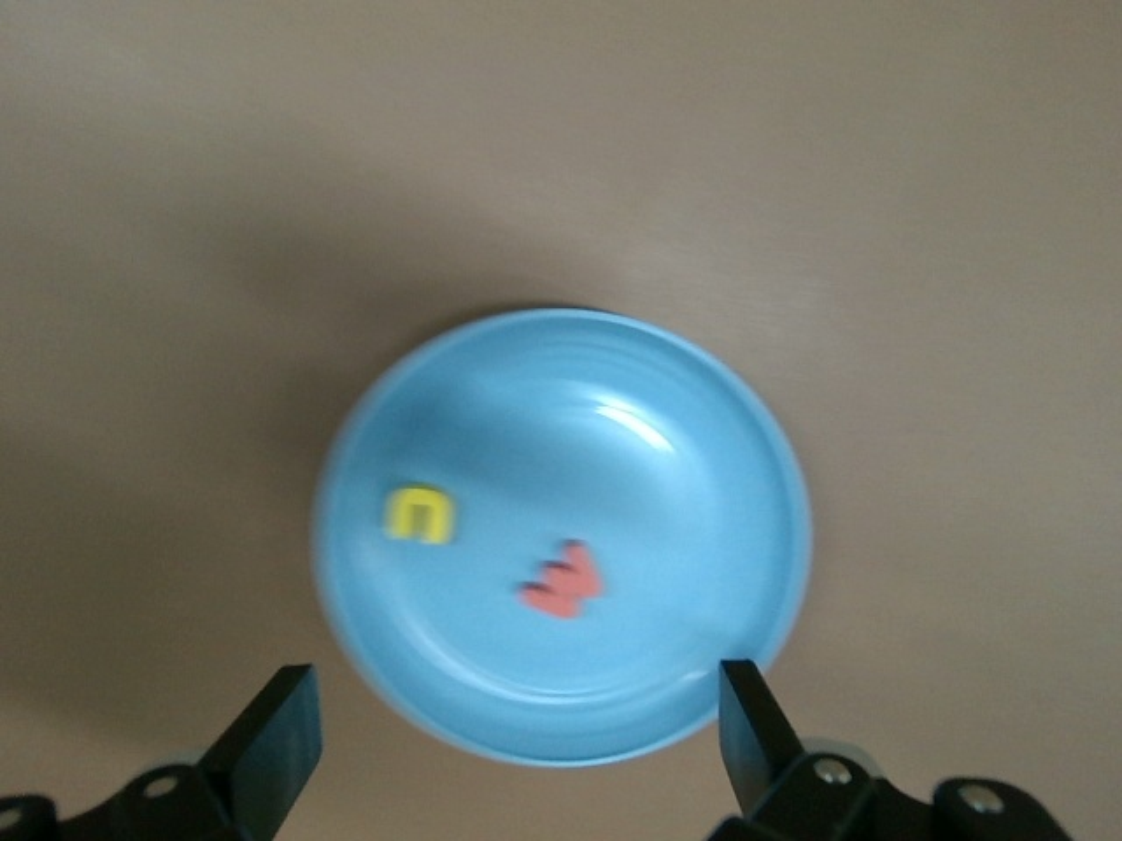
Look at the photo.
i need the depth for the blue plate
29.0cm
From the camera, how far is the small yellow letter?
28.5cm
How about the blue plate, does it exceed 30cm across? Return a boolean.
False
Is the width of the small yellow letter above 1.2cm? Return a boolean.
True
